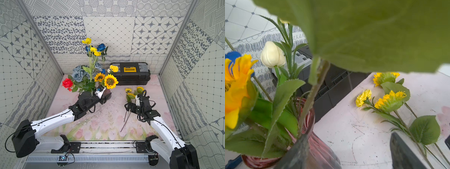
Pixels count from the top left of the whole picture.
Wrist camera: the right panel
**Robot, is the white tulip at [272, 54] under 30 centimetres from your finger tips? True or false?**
True

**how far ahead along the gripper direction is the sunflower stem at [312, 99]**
0.8 centimetres

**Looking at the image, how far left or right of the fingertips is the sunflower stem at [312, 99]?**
Left 2.6 centimetres

